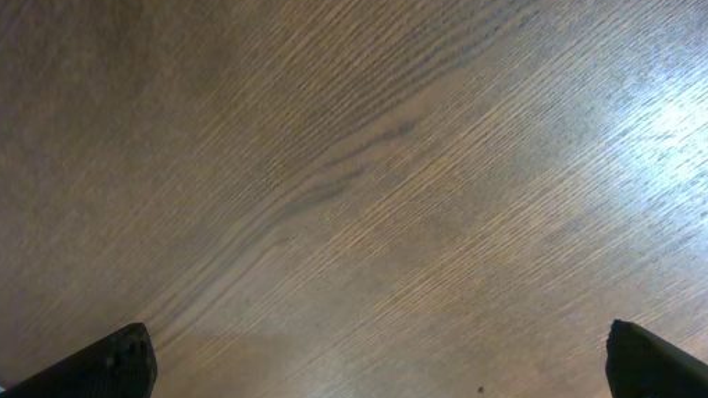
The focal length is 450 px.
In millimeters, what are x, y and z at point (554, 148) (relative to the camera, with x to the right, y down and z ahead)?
(103, -26, 226)

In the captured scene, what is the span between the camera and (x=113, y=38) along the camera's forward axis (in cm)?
21.9

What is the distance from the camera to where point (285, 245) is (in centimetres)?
26.2

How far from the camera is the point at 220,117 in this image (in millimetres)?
232

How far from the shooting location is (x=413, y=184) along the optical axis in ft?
0.787

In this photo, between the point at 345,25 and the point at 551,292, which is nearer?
the point at 345,25

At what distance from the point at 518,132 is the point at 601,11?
0.065 metres

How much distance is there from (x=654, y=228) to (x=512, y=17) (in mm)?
142

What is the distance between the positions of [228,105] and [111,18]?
6.6cm

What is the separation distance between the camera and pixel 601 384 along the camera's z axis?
29.1 centimetres

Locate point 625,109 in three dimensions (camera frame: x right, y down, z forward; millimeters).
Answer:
(134, -44, 215)

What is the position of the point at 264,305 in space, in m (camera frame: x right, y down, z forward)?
(-0.054, 0.065, 0.282)

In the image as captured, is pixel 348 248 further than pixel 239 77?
Yes

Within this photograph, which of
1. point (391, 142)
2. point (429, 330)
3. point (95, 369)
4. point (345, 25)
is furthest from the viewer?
point (429, 330)

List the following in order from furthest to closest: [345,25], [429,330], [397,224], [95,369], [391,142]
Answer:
[429,330]
[397,224]
[391,142]
[345,25]
[95,369]

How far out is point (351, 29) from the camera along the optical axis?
0.209 metres

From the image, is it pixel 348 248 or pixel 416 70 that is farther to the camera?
pixel 348 248

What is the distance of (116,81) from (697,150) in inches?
11.69

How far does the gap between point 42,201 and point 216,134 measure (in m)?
0.115

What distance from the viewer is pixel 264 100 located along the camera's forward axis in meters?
0.226

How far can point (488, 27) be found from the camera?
0.204m

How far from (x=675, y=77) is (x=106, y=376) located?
250 mm

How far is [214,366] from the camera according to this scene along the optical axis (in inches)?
12.11
